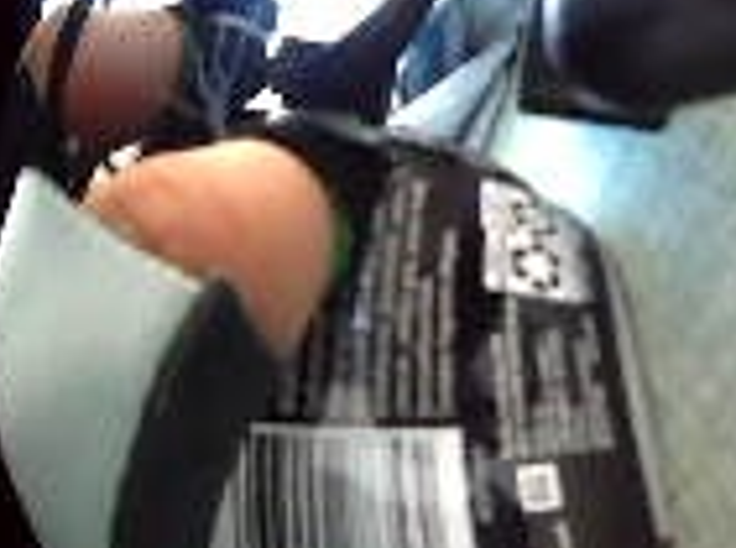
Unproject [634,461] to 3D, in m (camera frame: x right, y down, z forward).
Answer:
(0.041, 0.033, 0.059)

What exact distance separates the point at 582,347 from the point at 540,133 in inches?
3.84

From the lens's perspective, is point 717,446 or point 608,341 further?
point 608,341

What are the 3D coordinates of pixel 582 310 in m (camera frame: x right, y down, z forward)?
(0.040, 0.007, 0.074)

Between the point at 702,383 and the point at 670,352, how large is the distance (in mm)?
10

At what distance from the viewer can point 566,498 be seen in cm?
5.5

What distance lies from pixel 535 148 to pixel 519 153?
0.01 m

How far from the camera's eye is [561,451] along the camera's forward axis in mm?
59

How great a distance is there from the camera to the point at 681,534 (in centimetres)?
5.5

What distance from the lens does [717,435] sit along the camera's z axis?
5.1 centimetres

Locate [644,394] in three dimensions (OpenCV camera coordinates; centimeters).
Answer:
(4.9, 2.4, 6.6)

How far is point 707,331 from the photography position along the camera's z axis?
57mm

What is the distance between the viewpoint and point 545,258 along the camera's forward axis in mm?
82

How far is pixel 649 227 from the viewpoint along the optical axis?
0.08 m

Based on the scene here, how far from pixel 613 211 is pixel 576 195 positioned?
0.060ft

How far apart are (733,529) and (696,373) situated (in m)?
0.03

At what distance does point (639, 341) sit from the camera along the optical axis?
0.243ft

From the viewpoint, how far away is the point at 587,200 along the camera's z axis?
0.10 meters
